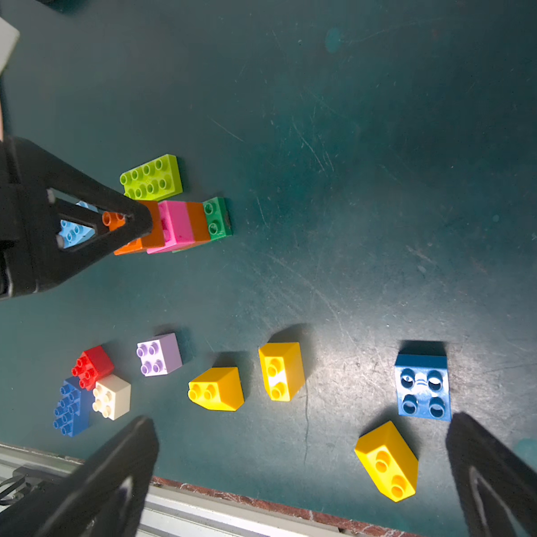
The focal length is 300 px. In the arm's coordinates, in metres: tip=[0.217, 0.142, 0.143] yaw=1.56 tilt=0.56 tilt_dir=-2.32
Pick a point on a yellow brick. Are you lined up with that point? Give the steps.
Yellow brick: pixel (388, 459)
Going straight down, the gripper lands at: (376, 322)
Offset right in the image: about 0.015 m
Offset up in the image: about -0.076 m
Image right, in the arm's axes = (cos(yaw), sin(yaw)) = (cos(1.56), sin(1.56)) = (0.011, 1.000)
Image up, in the arm's axes = (-sin(yaw), cos(yaw)) = (-1.000, 0.011)
Move = offset right * image right + offset up * image up = 0.015 * (0.011, 1.000) + (-0.076) * (-1.000, 0.011) = (0.076, 0.014) m
Target = tip + move = (0.217, 0.142) + (0.076, 0.014) = (0.293, 0.156) m
Distance to move = sqrt(0.076^2 + 0.014^2) = 0.077 m
Lined up (within 0.02 m)? 0.077 >= 0.02, so no
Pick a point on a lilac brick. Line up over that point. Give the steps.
Lilac brick: pixel (159, 353)
Going straight down, the gripper lands at: (376, 322)
Offset right in the image: about -0.197 m
Offset up in the image: about -0.046 m
Image right, in the arm's axes = (cos(yaw), sin(yaw)) = (cos(1.56), sin(1.56)) = (0.011, 1.000)
Image up, in the arm's axes = (-sin(yaw), cos(yaw)) = (-1.000, 0.011)
Move = offset right * image right + offset up * image up = -0.197 * (0.011, 1.000) + (-0.046) * (-1.000, 0.011) = (0.044, -0.198) m
Target = tip + move = (0.217, 0.142) + (0.044, -0.198) = (0.261, -0.056) m
Distance to move = sqrt(0.044^2 + (-0.198)^2) = 0.203 m
Already lined up (within 0.02 m)? 0.203 >= 0.02, so no
